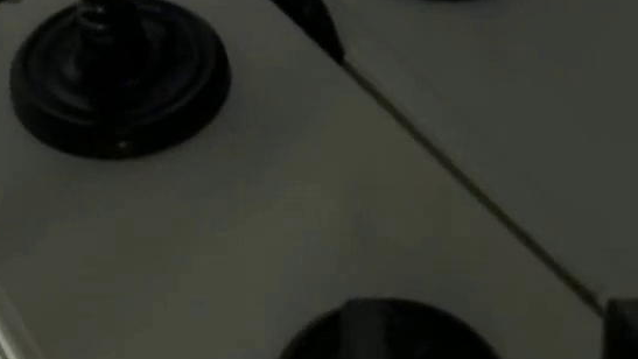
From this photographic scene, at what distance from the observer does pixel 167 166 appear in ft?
0.904

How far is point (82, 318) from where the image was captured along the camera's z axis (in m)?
0.239

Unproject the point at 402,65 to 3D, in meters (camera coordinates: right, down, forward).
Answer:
(0.030, -0.039, 0.303)

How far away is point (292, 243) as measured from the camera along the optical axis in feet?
0.836

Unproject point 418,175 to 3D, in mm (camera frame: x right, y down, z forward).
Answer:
(31, -1, 271)

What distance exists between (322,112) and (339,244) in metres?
0.054

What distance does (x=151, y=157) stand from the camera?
0.278 meters

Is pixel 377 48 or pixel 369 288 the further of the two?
pixel 377 48

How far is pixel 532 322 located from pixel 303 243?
0.231ft

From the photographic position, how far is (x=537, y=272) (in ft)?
0.814

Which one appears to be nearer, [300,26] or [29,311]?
[29,311]

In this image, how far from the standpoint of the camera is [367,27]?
1.035 ft

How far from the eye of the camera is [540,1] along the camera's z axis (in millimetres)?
325

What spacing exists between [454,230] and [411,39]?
0.085 meters

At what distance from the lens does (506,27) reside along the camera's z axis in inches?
12.46

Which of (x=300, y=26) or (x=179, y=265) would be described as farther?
(x=300, y=26)

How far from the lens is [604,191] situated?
10.57 inches

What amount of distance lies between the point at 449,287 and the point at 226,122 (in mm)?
94

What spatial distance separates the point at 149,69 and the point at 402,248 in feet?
0.339

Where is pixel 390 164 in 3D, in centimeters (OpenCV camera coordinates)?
(2.3, -0.4, 27.3)

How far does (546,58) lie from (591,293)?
9.8 centimetres
